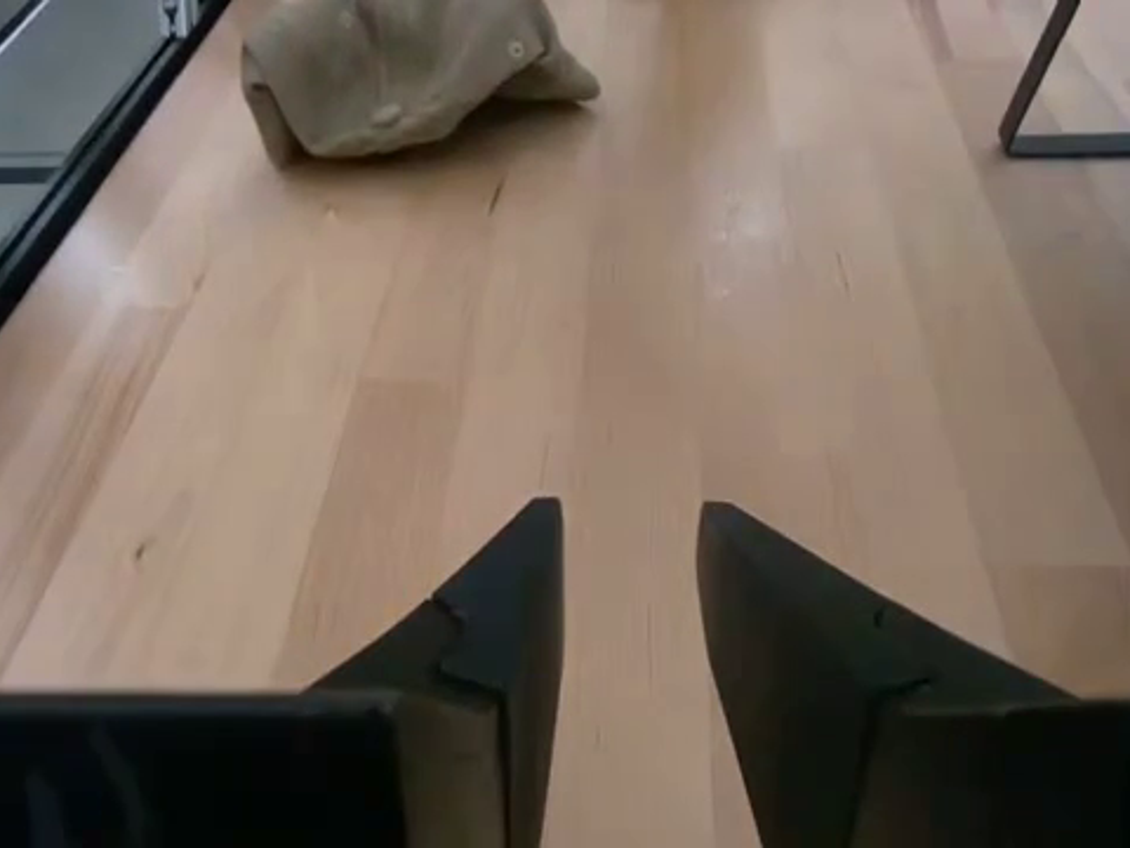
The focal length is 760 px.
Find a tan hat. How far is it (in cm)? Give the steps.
Pixel: (368, 74)
Edge pixels: (246, 86), (566, 50)
Apparent size = sqrt((566 - 246)^2 + (86 - 50)^2) = 322 px
Real size: about 16.6 cm
Distance from the camera = focal length * real size / apparent size = 760 * 16.6 / 322 = 39.2 cm
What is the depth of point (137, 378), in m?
0.331
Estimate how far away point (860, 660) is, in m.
0.062
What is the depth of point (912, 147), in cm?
38.7
